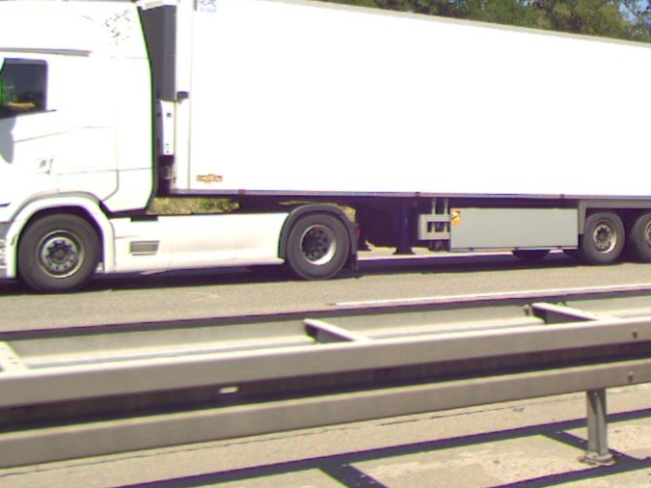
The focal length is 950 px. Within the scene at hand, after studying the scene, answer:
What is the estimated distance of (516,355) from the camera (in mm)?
4135

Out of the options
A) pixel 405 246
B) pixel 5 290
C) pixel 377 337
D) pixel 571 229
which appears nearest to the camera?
pixel 377 337

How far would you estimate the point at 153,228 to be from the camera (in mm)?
13729

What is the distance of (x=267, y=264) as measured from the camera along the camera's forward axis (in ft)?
54.3

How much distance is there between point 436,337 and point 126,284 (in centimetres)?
1000

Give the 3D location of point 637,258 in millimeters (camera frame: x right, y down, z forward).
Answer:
(5627, 284, 16705)

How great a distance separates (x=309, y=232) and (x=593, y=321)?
10609mm

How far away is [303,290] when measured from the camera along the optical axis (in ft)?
40.0

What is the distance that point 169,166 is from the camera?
13765mm

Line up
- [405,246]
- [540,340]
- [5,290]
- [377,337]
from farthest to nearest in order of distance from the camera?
[405,246] > [5,290] > [540,340] > [377,337]

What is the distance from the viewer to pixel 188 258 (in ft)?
46.0

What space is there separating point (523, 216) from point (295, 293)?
5.92 m

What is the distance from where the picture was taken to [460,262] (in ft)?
53.3

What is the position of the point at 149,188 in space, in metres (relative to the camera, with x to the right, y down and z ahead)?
(-2.44, -0.77, 13.71)

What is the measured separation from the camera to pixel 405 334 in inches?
151

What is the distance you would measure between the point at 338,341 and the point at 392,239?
11520mm

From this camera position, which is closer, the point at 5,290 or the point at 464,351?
the point at 464,351

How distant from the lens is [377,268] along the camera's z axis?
610 inches

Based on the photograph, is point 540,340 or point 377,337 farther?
point 540,340

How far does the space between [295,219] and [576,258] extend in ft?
17.9

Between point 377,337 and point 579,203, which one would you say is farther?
point 579,203

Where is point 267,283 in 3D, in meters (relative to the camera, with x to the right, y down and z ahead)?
(-0.75, 0.50, 13.16)

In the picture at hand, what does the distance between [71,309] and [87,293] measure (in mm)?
1388
